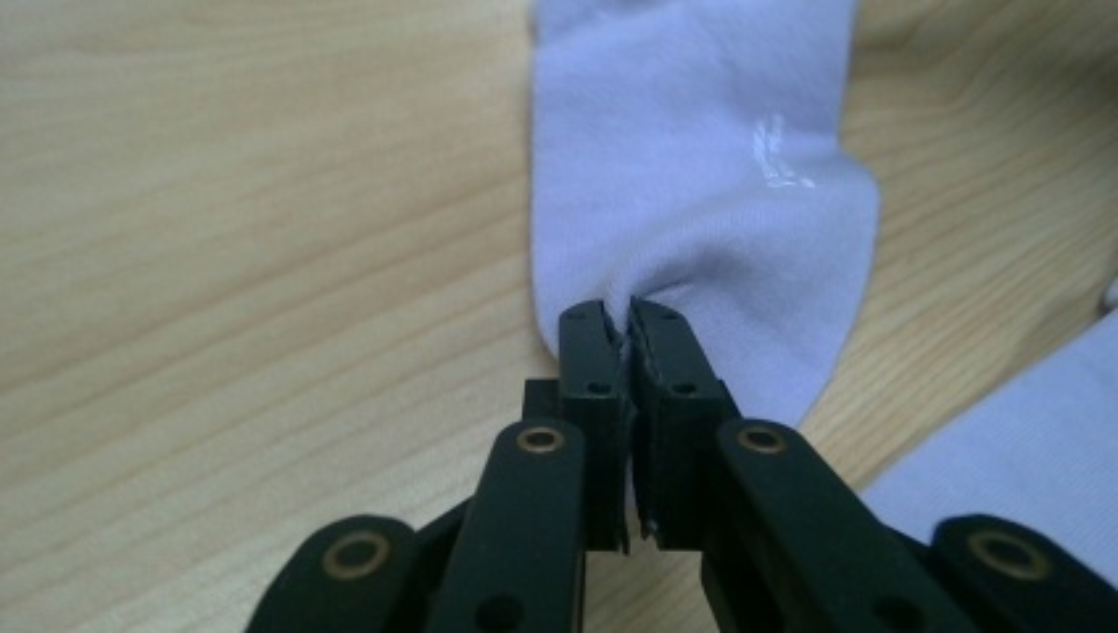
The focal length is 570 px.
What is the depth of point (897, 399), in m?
0.125
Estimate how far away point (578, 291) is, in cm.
12.1
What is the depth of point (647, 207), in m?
0.134
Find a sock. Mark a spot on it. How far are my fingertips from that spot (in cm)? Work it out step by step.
Where the fingertips would meet: at (608, 354), depth ~ 11.4 cm
Sock: at (705, 199), depth ~ 13.2 cm
Ahead = object depth - fingertip depth = 13.2 - 11.4 = 1.8 cm
Right of the fingertips ~ 2.4 cm
Down from the fingertips ~ -3.5 cm
Straight-line distance = sqrt(ahead**2 + right**2 + down**2) = sqrt(1.8**2 + 2.4**2 + (-3.5)**2) = 4.6 cm
